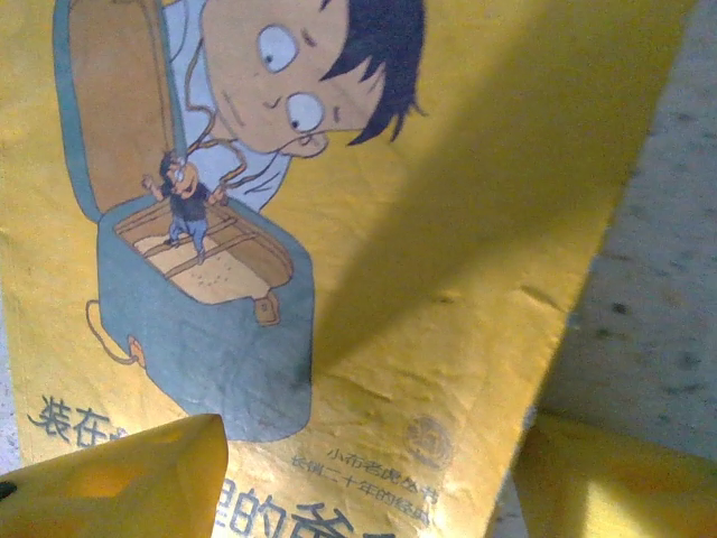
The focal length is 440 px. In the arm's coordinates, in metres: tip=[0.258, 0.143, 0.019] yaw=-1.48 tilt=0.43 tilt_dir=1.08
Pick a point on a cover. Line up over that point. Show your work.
Cover: at (448, 280)
Going straight down, the gripper lands at: (366, 436)
Error right in the picture ~ 0.017 m
Error up in the picture ~ 0.037 m
Picture right, in the arm's axes = (cos(yaw), sin(yaw)) = (cos(-1.48), sin(-1.48)) = (0.091, -0.996)
Picture up, in the arm's axes = (-sin(yaw), cos(yaw)) = (0.996, 0.091)
Move = error right * picture right + error up * picture up = 0.017 * (0.091, -0.996) + 0.037 * (0.996, 0.091) = (0.038, -0.014) m
Goal = tip + move = (0.258, 0.143) + (0.038, -0.014) = (0.296, 0.129) m
Distance to move = sqrt(0.038**2 + (-0.014)**2) = 0.040 m
Lined up already (within 0.02 m)? 0.040 >= 0.02, so no
